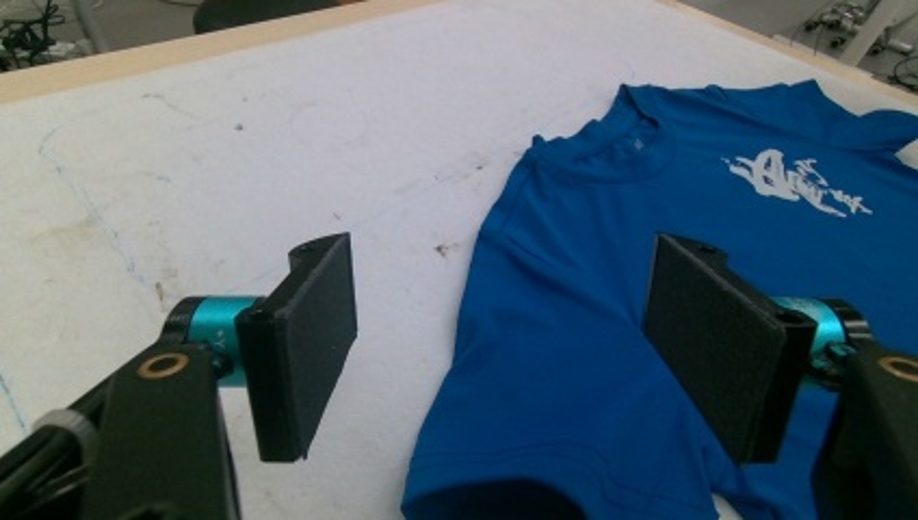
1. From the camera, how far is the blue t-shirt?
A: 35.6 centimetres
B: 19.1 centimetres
B: 19.1 centimetres
